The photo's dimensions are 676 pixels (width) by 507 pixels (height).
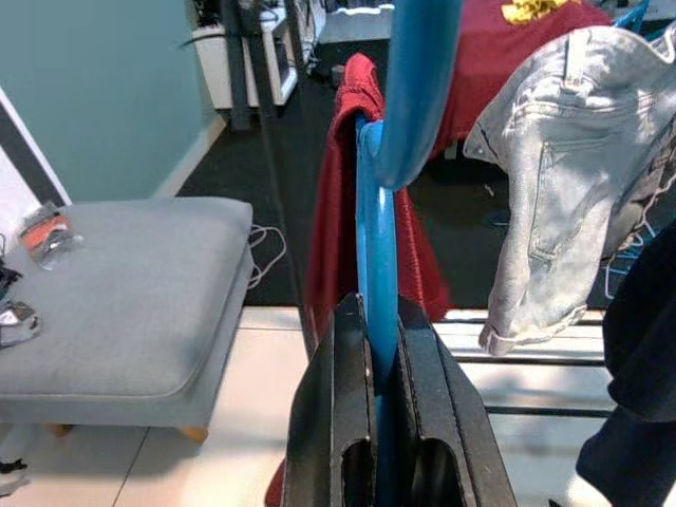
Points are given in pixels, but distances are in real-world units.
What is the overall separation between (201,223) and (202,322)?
28.2 centimetres

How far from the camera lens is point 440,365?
76 millimetres

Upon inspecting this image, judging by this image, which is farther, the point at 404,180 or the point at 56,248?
the point at 56,248

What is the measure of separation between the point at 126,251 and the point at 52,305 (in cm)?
16.9

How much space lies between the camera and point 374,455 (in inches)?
2.53

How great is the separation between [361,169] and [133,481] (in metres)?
1.043

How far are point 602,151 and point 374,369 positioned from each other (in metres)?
0.398

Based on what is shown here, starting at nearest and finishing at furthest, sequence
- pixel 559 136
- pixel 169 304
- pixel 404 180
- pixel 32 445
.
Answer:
1. pixel 404 180
2. pixel 559 136
3. pixel 169 304
4. pixel 32 445

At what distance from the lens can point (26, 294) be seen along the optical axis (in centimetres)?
80.9

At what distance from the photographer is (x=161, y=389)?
669mm

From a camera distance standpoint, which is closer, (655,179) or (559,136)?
(559,136)

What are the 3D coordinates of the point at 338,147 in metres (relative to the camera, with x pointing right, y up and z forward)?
(0.000, 0.027, 0.119)

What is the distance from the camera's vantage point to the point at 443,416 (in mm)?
67

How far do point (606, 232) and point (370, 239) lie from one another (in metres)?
0.471

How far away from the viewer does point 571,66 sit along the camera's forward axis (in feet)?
1.111

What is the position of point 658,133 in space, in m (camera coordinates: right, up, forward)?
(0.318, 0.109, 0.419)

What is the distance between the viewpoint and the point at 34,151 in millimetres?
1073

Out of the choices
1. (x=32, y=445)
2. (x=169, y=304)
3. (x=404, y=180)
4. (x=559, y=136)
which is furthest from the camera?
(x=32, y=445)

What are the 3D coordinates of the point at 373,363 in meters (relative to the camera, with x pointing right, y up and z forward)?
(0.007, -0.023, 0.080)

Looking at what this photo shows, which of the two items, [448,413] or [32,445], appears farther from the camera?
[32,445]

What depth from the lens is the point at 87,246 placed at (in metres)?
0.914

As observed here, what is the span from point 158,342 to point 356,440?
0.726 metres

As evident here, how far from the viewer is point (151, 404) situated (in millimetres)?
679
